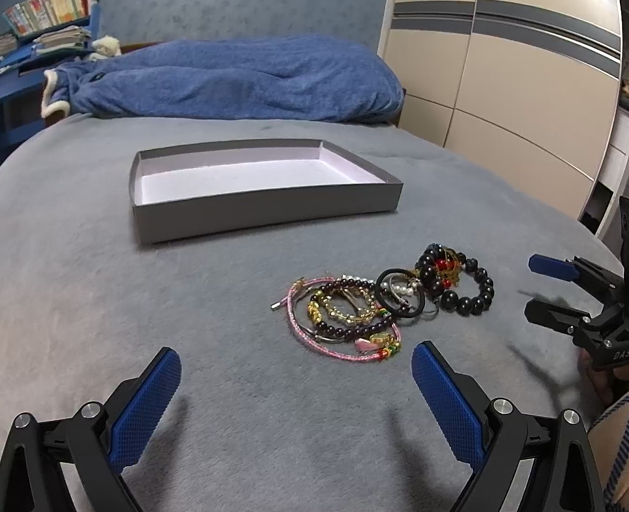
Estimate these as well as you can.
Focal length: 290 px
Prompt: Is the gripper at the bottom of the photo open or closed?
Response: It is open.

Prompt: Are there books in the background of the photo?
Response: Yes, at the upper left.

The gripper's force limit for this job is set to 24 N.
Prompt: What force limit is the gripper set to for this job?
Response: 24 N

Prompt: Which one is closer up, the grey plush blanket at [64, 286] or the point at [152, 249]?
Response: grey plush blanket at [64, 286]

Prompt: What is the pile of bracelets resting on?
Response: The bracelets are resting on the grey bedspread.

